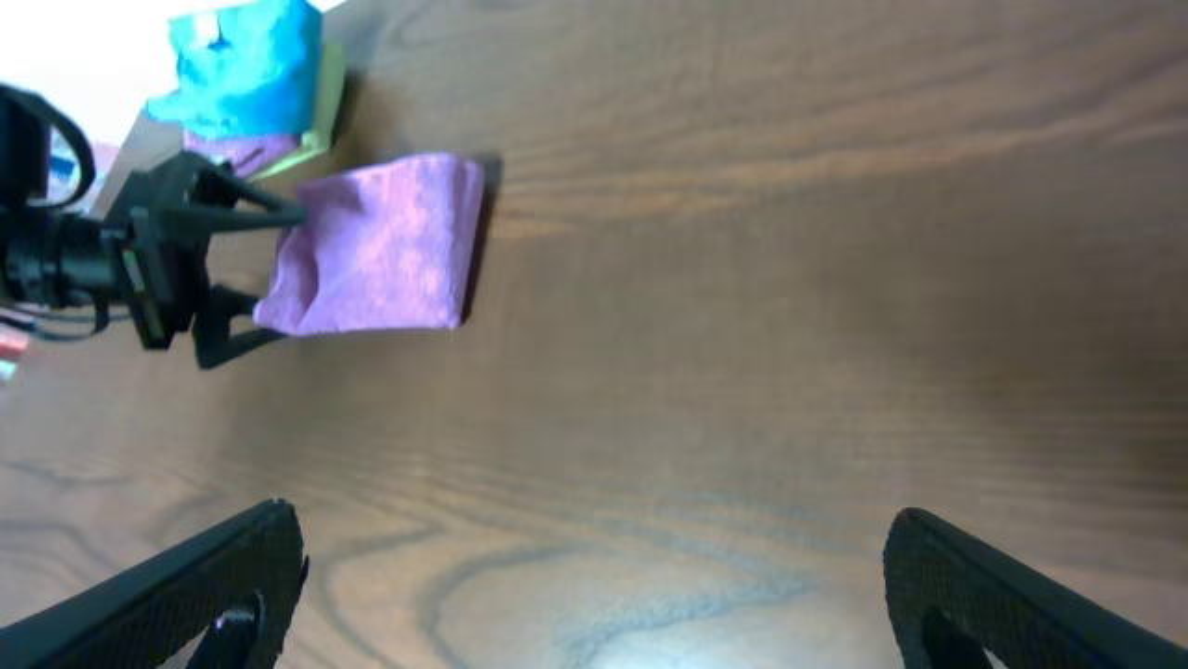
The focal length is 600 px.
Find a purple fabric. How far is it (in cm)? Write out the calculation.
Pixel: (374, 262)
Edge pixels: (363, 168), (373, 327)
Span in the image = sqrt((373 - 363)^2 + (327 - 168)^2) = 159 px
True span ≈ 11.1 cm
Depth = focal length * true span / span in the image = 600 * 11.1 / 159 = 41.9 cm
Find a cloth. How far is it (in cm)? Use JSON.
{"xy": [249, 45], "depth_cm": 53.1}
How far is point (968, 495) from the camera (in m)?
0.218
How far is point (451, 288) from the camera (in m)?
0.373
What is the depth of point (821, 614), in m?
0.228
